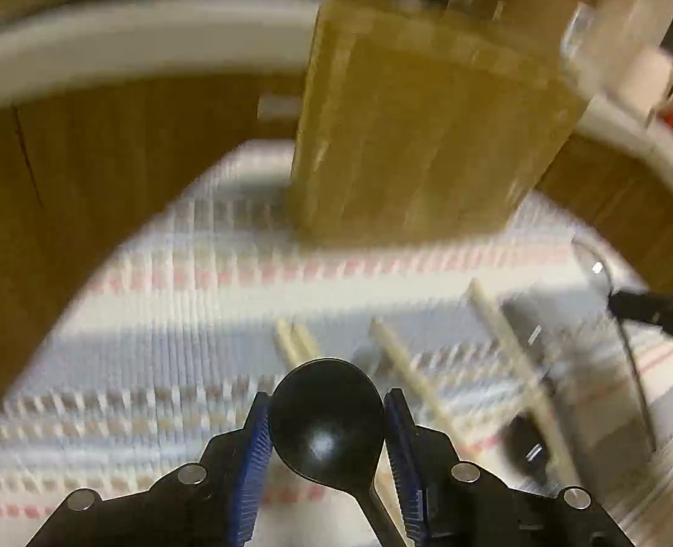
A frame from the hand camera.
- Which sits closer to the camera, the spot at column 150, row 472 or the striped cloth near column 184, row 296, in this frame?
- the spot at column 150, row 472
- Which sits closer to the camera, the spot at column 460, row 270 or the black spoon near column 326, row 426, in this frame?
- the black spoon near column 326, row 426
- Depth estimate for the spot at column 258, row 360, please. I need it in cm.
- 18.5 cm
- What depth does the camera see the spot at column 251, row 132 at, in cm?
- 31.4 cm
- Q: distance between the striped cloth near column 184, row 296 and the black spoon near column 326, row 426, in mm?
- 124 mm
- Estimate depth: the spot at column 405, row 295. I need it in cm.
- 23.3 cm
